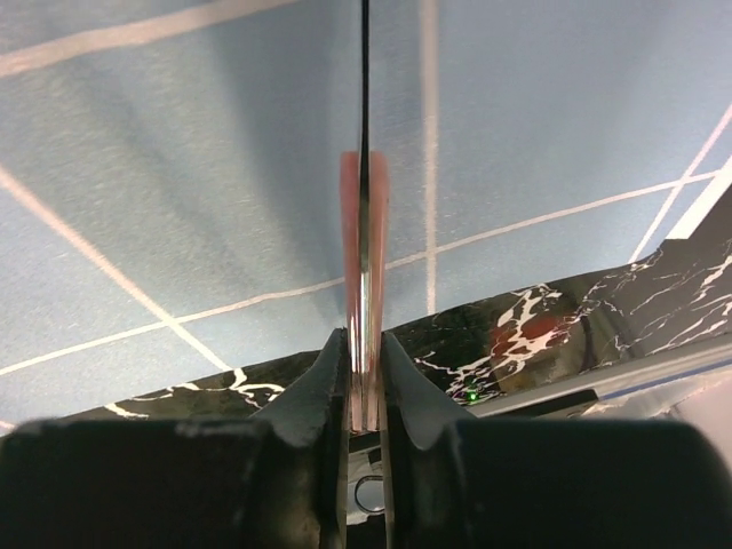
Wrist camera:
Q1. Is there a thin utensil in view? (Y/N)
A1. Y

Q2. How much distance separates the camera from point x=50, y=199 (meters)? A rough figure will do. Reply in plain English.
A2. The depth is 0.09 meters.

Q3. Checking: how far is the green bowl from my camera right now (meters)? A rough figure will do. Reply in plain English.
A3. I can't spot any green bowl.

Q4. Tell me the distance from the camera to point x=10, y=386. Answer in meters. A rough figure will do. Reply in plain English.
A4. Roughly 0.14 meters from the viewpoint.

